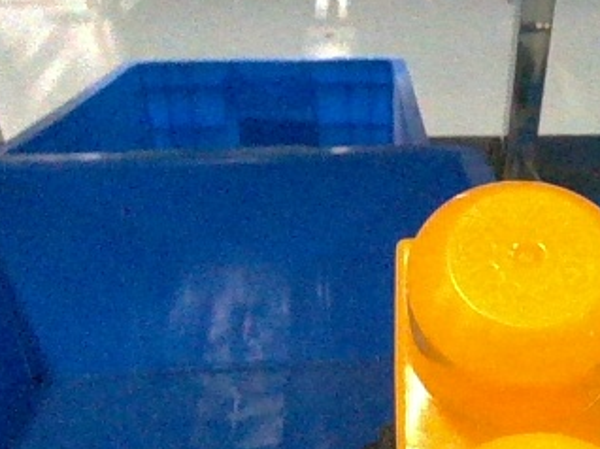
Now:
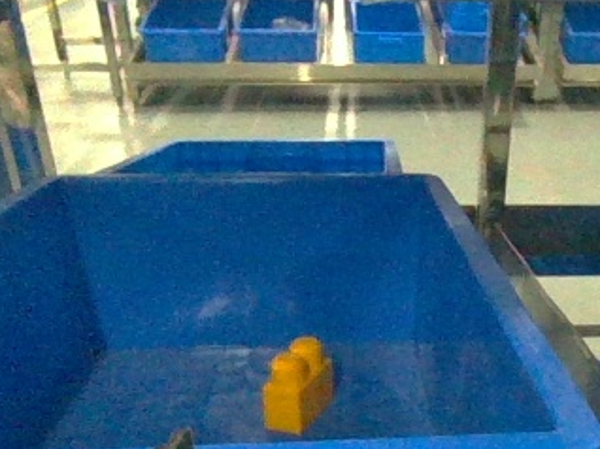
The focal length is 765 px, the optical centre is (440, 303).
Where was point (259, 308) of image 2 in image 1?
[246, 321]
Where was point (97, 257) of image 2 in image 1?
[27, 264]
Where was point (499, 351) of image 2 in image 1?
out of view
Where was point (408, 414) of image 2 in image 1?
out of view
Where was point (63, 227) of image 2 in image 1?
out of view
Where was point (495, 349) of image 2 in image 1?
out of view
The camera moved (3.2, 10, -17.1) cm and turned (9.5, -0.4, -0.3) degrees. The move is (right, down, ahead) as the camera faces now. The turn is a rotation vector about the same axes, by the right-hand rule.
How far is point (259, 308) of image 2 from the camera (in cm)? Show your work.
Match in image 1: (246, 321)
Lens distortion: small
Without the rotation = (246, 321) rotated by (-9.5, 0.4, 0.3) degrees = (248, 448)
Parallax in y = 448 - 308 = 140 px
Pixels from centre = 448 - 303 = 145 px
Depth = (focal length * move down - pixels from centre * move ahead) / parallax = (765 * 10 - 145 * (-17.1)) / 140 = (7650 - (-2479.5)) / 140 = 10129.5 / 140 = 72.4 cm
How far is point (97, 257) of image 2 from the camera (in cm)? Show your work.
Match in image 1: (27, 264)
Lens distortion: small
Without the rotation = (27, 264) rotated by (-9.5, 0.4, 0.3) degrees = (32, 389)
Parallax in y = 389 - 257 = 132 px
Pixels from centre = 389 - 303 = 86 px
Depth = (focal length * move down - pixels from centre * move ahead) / parallax = (765 * 10 - 86 * (-17.1)) / 132 = (7650 - (-1470.6)) / 132 = 9120.6 / 132 = 69.1 cm
